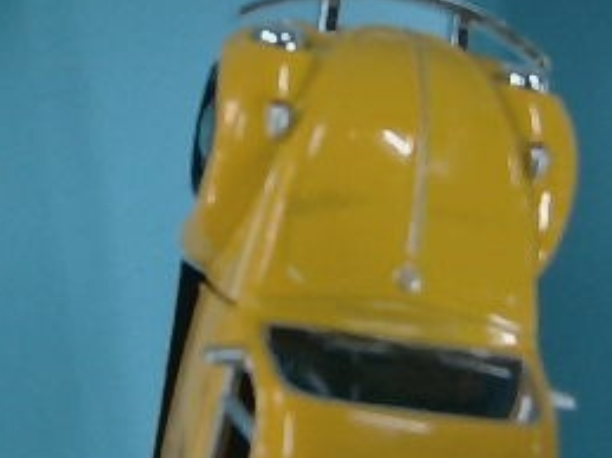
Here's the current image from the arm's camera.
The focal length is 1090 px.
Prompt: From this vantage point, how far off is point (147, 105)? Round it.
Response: 23 cm

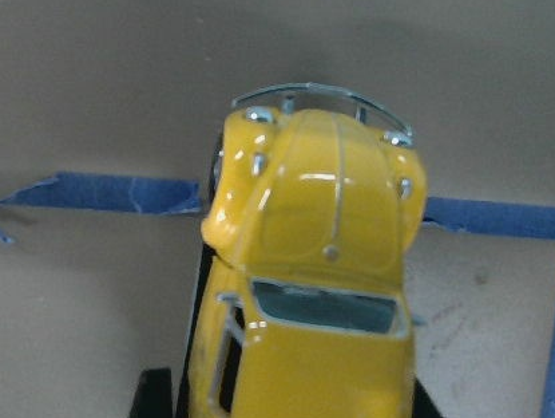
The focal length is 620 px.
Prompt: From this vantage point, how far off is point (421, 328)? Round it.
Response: 19 cm

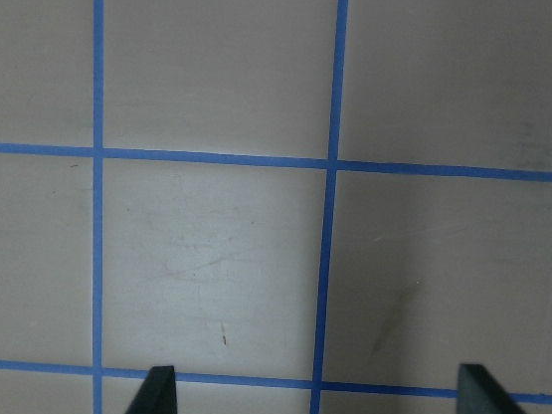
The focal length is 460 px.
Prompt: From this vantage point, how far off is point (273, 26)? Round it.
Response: 45 cm

